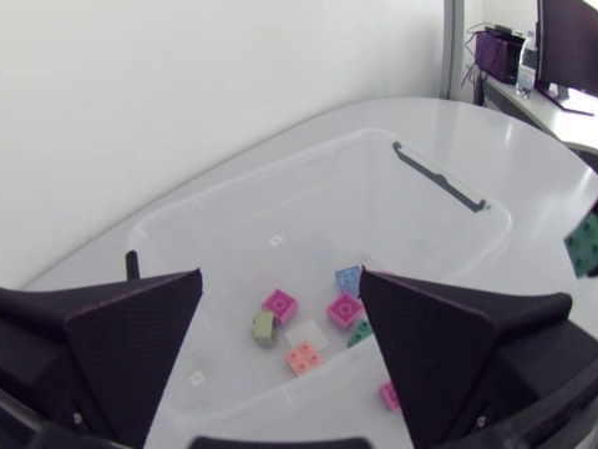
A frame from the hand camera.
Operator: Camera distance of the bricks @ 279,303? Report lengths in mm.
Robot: 333 mm
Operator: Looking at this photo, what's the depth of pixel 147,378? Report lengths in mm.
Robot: 63 mm
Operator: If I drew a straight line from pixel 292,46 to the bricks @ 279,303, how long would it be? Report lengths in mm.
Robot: 565 mm
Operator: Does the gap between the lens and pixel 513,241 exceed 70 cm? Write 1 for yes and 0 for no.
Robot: 0
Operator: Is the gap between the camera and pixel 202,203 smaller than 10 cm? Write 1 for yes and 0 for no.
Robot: 0
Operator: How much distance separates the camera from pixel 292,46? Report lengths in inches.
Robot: 22.5 in
